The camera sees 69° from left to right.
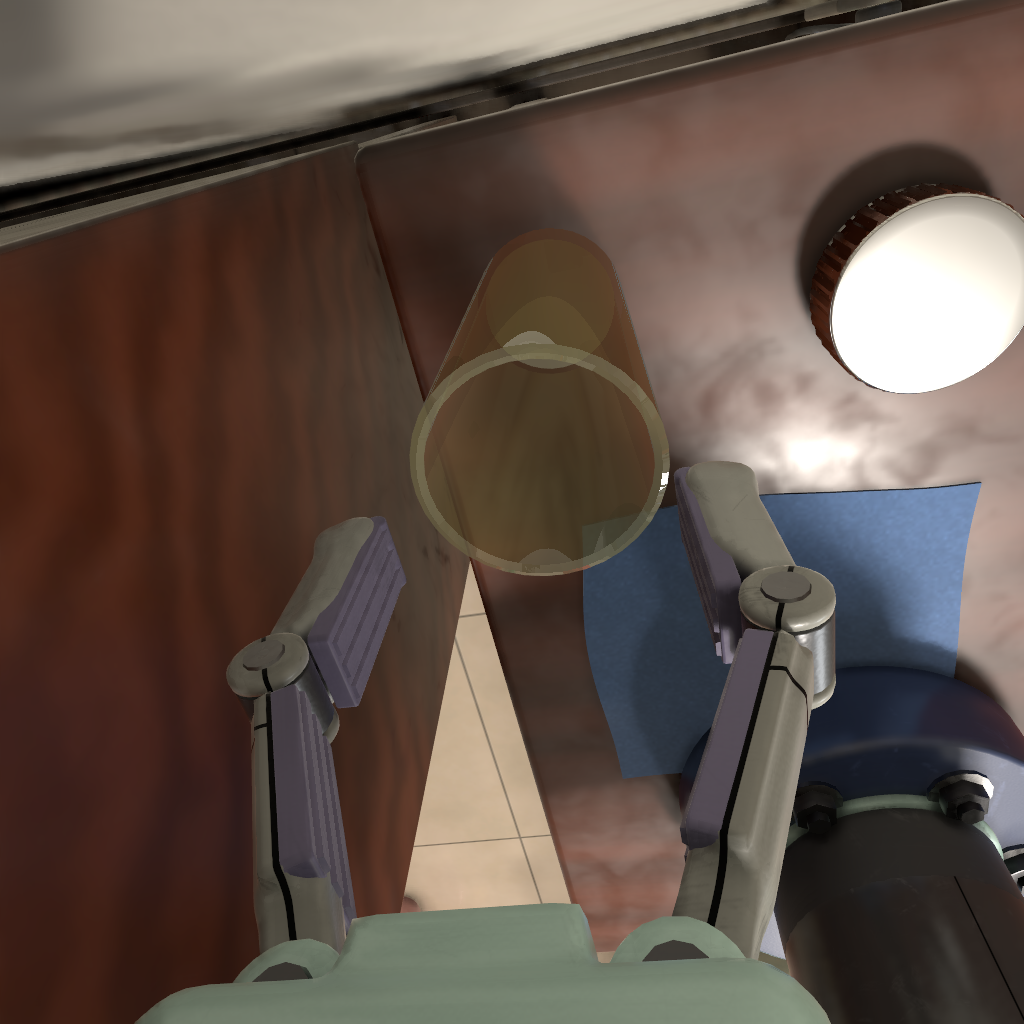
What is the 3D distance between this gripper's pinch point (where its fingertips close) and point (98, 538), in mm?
118

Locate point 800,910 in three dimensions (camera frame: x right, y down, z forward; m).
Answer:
(0.121, 0.167, 0.308)

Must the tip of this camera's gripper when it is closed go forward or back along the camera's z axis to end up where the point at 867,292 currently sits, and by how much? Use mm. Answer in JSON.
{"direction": "forward", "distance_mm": 106}

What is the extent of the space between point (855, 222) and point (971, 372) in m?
0.064

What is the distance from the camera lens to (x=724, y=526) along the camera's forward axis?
0.111 meters

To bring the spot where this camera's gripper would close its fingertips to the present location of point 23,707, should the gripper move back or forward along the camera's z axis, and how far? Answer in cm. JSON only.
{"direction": "forward", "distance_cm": 2.4}

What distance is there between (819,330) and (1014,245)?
0.059 m

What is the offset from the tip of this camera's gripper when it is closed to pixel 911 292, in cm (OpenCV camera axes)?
(12.4, -7.9, 10.5)

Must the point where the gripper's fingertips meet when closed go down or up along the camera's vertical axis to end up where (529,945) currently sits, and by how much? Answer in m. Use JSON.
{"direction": "down", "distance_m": 0.025}

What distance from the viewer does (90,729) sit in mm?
170

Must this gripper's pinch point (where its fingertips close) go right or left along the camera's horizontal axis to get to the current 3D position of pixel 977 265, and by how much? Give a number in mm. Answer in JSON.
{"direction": "right", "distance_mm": 141}

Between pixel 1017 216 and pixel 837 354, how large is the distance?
0.061m

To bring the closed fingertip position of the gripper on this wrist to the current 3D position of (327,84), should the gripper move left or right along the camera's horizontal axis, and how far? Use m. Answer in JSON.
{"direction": "left", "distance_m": 0.031}

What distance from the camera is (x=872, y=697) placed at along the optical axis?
1.057 ft

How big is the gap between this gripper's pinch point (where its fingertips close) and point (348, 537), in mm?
33

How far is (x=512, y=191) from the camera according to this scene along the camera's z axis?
9.72 inches

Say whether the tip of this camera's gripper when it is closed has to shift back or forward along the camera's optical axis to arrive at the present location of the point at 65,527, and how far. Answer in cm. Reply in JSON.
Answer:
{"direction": "forward", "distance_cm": 4.3}

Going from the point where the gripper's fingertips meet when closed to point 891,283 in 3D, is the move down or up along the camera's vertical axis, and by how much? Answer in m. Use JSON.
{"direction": "up", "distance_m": 0.081}

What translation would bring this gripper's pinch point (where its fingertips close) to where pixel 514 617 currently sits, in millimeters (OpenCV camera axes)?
(-2, 39, 210)

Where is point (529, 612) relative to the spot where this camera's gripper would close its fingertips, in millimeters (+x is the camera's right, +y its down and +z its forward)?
(5, 37, 208)
